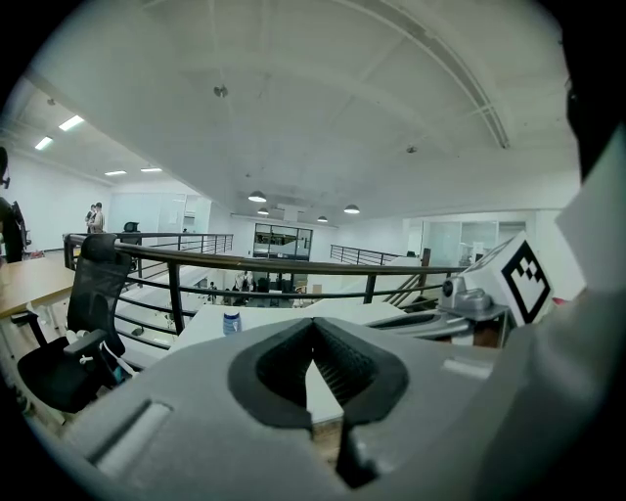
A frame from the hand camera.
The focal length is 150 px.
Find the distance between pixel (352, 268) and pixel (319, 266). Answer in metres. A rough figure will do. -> Approx. 0.26 m.
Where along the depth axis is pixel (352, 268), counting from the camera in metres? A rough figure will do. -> Approx. 1.06 m.
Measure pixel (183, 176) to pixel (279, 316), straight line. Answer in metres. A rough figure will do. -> Approx. 3.69 m.
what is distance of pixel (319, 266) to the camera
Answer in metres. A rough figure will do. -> Approx. 0.98 m.
